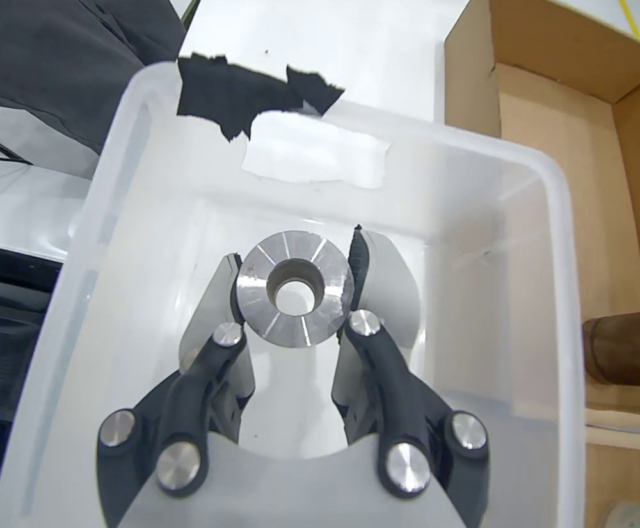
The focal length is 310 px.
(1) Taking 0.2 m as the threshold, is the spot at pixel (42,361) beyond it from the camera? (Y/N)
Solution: N
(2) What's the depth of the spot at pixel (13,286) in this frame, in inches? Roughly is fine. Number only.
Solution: 19
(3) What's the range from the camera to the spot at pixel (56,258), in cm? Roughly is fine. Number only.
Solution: 38
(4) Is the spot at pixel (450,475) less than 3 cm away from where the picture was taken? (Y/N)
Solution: N
